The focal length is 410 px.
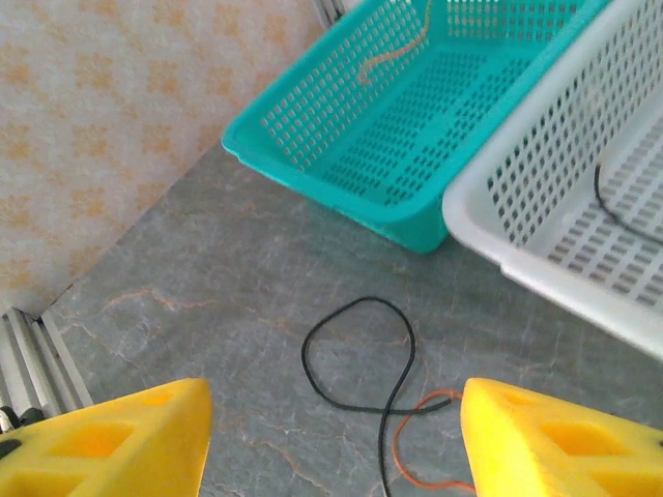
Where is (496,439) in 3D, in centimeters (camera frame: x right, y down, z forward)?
(3.0, 3.6, 7.5)

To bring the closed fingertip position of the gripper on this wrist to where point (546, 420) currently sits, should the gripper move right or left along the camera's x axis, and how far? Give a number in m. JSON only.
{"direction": "right", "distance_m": 0.037}

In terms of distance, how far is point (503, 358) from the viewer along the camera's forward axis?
29.2 centimetres

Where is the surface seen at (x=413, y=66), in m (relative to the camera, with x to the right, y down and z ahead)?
(0.101, -0.230, 0.520)

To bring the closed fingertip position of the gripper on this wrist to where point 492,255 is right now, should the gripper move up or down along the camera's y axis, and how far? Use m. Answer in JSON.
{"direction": "up", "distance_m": 0.030}

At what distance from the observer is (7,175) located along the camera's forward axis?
527 millimetres

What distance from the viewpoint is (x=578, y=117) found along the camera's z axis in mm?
305

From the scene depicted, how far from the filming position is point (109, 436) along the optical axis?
73 millimetres

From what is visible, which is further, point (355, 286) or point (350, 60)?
point (350, 60)

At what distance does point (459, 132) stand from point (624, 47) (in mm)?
152

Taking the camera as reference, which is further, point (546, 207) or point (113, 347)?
point (113, 347)

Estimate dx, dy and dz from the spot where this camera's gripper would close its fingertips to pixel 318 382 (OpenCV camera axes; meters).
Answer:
(-0.015, 0.080, 0.244)

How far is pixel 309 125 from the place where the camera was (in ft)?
1.523

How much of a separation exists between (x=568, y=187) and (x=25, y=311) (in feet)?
2.371

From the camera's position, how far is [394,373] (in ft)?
1.039

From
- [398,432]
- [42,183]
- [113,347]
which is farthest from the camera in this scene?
[42,183]

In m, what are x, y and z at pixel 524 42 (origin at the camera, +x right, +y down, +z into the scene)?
(0.213, -0.228, 0.452)

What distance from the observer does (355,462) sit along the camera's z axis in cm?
29.1

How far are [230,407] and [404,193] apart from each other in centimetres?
26.0

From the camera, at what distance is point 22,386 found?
474 mm

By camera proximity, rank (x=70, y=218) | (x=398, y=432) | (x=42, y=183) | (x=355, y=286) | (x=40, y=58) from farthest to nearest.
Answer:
(x=70, y=218) > (x=42, y=183) > (x=40, y=58) > (x=355, y=286) > (x=398, y=432)

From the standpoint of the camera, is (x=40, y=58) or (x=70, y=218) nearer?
(x=40, y=58)

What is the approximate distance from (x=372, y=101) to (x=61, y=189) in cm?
45.5

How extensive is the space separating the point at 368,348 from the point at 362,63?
1.095 feet

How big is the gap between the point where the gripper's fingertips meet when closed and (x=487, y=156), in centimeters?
21.9

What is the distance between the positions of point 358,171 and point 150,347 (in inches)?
11.70

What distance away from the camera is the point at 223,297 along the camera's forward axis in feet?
1.424
